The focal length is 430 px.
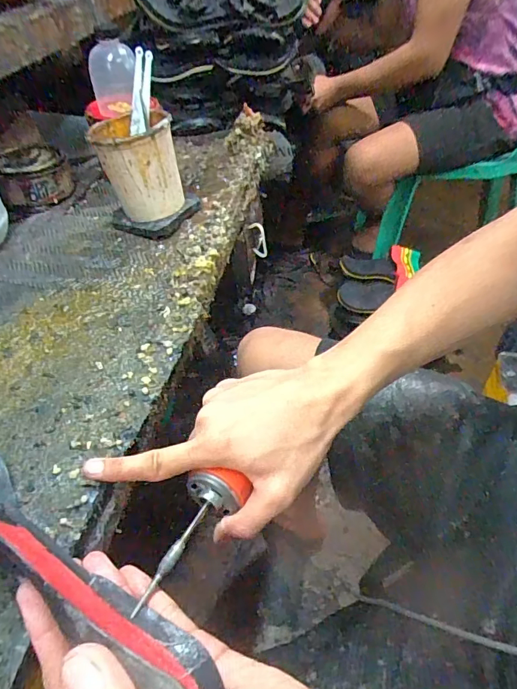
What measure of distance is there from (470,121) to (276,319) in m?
0.72

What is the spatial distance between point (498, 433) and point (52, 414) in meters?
0.40

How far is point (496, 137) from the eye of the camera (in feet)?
3.60

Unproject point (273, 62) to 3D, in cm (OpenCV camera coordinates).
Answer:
(2.7, -50.6, 77.7)

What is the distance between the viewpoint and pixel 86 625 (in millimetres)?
182

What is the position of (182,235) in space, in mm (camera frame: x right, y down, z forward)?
(-92, -132, 525)

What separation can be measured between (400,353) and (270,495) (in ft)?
0.46

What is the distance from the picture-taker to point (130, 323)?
43.0cm

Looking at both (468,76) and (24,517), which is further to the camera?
(468,76)

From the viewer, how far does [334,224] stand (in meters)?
1.63

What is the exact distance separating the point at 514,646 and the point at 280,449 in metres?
0.20

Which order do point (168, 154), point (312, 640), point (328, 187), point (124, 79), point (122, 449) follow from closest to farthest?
1. point (122, 449)
2. point (312, 640)
3. point (168, 154)
4. point (124, 79)
5. point (328, 187)

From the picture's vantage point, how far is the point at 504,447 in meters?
0.40

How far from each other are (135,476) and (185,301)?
19.6 cm

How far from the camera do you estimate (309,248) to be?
162.5cm

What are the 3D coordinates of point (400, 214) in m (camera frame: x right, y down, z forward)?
(0.429, -0.392, 1.311)

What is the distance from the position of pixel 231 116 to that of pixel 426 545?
0.75 meters

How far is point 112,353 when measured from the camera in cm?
40.6

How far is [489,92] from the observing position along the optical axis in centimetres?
105.4

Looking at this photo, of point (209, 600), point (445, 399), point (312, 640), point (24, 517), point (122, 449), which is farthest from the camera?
point (209, 600)

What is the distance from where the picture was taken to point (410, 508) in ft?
1.30

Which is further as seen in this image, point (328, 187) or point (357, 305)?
point (328, 187)

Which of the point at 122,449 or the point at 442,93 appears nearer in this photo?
the point at 122,449
